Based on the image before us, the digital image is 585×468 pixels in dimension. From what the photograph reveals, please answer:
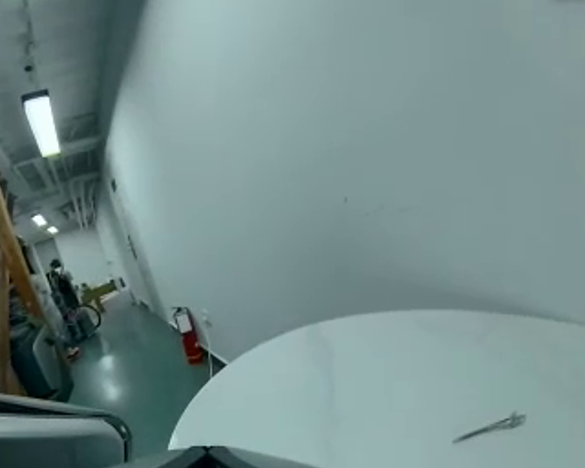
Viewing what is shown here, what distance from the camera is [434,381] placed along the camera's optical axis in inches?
12.37

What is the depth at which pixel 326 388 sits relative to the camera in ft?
1.101

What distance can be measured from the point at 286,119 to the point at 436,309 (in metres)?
0.574

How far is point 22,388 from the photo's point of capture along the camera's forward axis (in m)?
1.042

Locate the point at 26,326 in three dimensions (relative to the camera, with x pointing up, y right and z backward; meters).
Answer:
(-0.567, -1.950, -1.361)

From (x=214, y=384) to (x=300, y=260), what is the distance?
523mm

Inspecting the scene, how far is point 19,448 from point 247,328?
1.269m

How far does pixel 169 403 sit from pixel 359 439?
162.2 cm

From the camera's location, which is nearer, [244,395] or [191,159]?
[244,395]

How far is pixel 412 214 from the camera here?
0.575 m

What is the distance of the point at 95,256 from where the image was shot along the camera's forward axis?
143.34 inches

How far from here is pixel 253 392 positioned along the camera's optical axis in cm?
34.8

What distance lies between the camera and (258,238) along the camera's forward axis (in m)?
1.000

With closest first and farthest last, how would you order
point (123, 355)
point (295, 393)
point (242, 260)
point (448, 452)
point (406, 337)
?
point (448, 452)
point (295, 393)
point (406, 337)
point (242, 260)
point (123, 355)

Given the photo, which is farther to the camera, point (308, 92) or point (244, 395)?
point (308, 92)

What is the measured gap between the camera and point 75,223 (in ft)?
11.201

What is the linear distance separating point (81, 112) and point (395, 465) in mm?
3451

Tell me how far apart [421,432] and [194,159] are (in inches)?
49.25

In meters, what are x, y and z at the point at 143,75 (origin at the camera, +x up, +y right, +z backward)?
(0.933, -0.751, -1.384)

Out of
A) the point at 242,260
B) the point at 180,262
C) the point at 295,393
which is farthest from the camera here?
the point at 180,262

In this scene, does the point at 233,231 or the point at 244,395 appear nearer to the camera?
the point at 244,395

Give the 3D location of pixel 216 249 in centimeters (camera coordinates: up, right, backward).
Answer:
(-6.4, -35.0, -127.5)

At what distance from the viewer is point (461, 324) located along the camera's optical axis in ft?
1.442
